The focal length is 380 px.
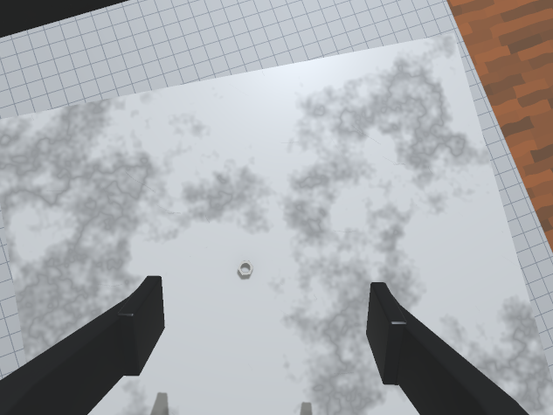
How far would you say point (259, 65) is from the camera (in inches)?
11.66

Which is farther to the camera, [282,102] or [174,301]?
[282,102]

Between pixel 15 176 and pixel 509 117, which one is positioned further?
pixel 509 117

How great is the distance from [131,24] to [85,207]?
5.63 inches

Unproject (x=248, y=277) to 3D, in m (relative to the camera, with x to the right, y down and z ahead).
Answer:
(-0.020, 0.050, 0.277)

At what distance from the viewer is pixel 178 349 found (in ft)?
0.883

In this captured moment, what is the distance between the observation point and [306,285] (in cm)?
27.9

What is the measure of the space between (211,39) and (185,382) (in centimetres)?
25.3

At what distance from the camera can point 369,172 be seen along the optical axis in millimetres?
291

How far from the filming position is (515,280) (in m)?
0.289

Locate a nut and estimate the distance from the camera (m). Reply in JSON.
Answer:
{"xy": [241, 271], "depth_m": 0.272}

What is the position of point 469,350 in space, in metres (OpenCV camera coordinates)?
(0.141, 0.105, 0.281)

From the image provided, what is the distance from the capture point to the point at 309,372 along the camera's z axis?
0.895 feet

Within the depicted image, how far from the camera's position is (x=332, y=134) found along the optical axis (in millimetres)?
292

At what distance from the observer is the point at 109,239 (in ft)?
0.900

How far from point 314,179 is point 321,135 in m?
0.034

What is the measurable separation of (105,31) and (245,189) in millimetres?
160

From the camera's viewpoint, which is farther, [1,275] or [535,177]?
[535,177]
